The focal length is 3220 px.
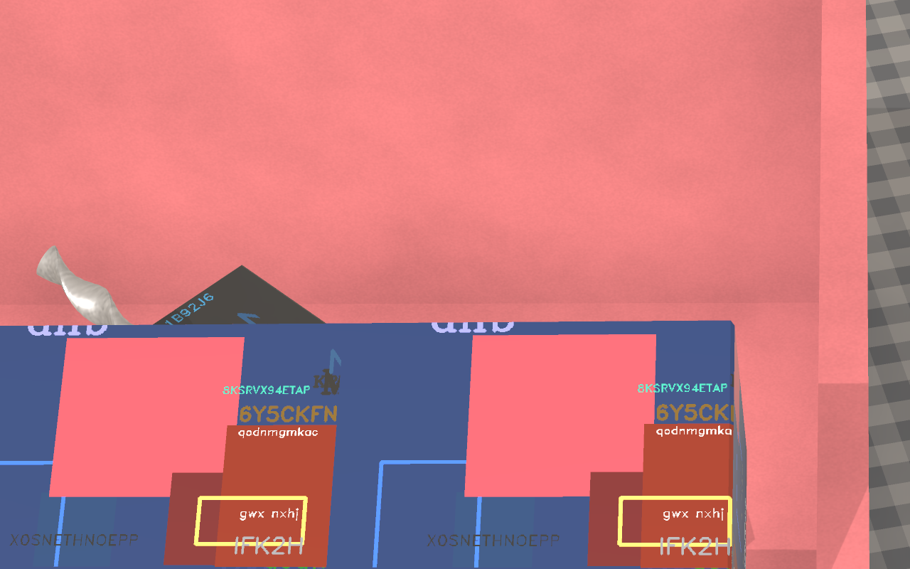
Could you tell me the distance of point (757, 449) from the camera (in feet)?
2.721

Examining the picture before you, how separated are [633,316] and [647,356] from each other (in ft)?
0.746

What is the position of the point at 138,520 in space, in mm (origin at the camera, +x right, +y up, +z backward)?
(-63, -47, -640)

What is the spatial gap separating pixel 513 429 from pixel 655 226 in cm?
22.3

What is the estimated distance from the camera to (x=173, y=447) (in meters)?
0.646

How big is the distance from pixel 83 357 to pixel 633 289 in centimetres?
24.7

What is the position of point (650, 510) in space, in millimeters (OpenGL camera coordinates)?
(38, -44, -628)

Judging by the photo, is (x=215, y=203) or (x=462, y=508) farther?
(x=215, y=203)

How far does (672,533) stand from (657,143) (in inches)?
8.90

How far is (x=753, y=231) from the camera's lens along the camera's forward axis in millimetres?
852

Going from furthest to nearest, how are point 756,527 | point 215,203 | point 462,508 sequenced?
point 215,203, point 756,527, point 462,508

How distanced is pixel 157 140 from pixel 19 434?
0.209 m

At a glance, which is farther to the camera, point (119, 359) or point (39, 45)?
point (39, 45)

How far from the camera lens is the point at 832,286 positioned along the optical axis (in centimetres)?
70.1

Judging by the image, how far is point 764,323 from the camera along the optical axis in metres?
0.863

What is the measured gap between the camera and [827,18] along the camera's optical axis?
769mm

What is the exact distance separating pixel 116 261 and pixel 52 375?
0.225 meters

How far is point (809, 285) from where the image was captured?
2.833ft

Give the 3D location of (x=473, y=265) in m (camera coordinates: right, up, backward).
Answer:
(0.005, 0.005, -0.869)

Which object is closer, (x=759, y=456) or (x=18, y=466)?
(x=18, y=466)

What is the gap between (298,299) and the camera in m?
0.884

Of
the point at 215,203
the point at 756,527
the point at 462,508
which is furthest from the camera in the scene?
the point at 215,203

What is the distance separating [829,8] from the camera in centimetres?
77.2
